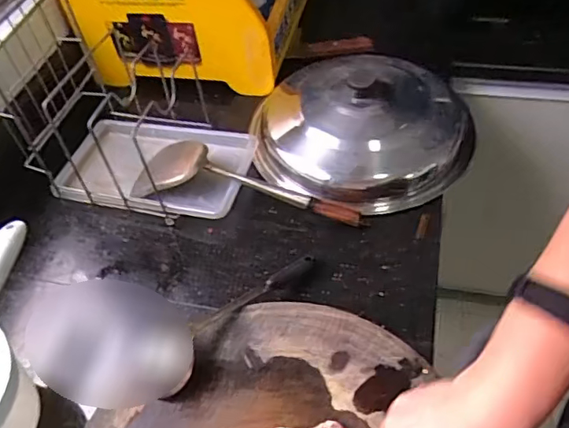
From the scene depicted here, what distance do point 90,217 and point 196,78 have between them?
0.294 meters

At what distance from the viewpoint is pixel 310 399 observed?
1.673 ft

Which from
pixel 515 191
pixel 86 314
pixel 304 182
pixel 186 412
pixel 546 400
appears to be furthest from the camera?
pixel 515 191

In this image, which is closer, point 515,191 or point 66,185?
point 66,185

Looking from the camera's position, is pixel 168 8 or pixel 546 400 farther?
pixel 168 8

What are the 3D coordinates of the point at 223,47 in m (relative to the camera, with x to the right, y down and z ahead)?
(-0.095, -0.258, 0.834)

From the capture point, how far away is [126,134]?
827 mm

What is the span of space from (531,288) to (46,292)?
1.826 ft

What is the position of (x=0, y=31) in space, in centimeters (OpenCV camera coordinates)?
(-34.8, -22.3, 65.8)

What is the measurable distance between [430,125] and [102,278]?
494 mm

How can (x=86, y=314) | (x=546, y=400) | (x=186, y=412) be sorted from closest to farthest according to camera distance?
1. (x=546, y=400)
2. (x=186, y=412)
3. (x=86, y=314)

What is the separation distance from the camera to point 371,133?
0.725 metres

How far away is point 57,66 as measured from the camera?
0.763 m

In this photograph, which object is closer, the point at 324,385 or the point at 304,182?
the point at 324,385

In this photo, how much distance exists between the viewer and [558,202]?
4.626ft

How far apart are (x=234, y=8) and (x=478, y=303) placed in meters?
1.086

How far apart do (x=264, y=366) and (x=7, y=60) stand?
0.488 meters

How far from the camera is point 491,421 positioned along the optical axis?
1.164 ft

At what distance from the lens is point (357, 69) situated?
793 millimetres

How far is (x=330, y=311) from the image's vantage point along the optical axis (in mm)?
570

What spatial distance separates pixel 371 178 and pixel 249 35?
29.6 cm

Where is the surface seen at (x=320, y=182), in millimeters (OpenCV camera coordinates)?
(48, -42, 718)

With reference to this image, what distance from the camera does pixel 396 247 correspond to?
0.667 m
